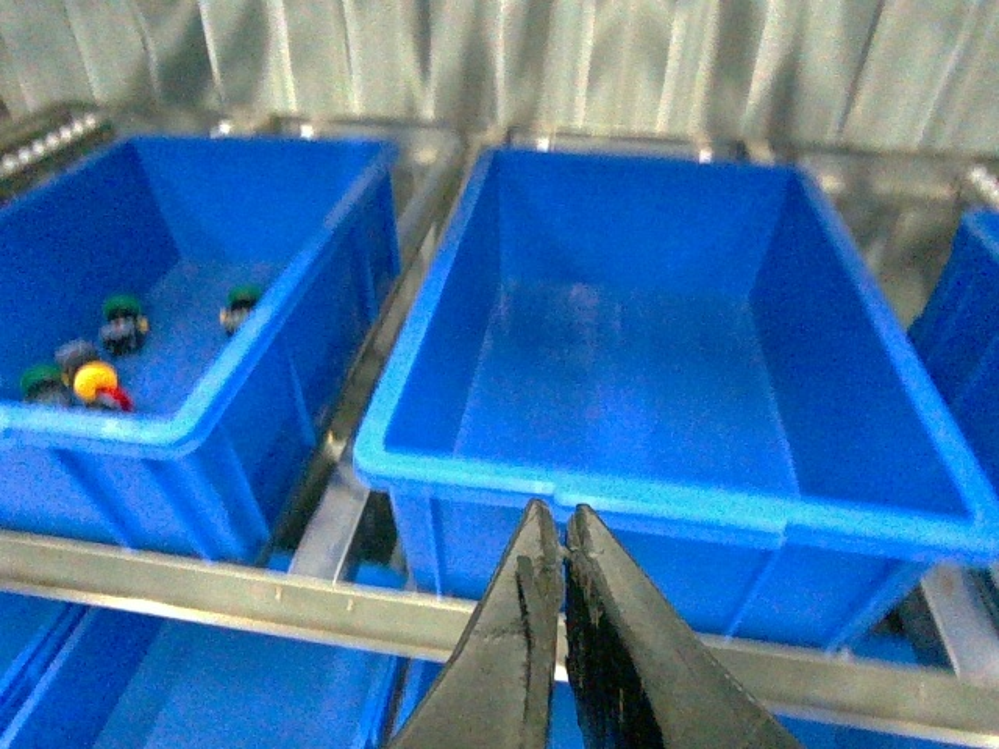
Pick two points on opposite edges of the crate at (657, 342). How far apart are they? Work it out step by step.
Physical size ≈ 37.7 cm
Edge pixels: (396, 349), (957, 430)
Size in pixels = √((957 - 396)² + (430 - 349)²) = 567 px
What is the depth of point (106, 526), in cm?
46.7
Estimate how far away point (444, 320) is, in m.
0.55
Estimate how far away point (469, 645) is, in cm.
6.9
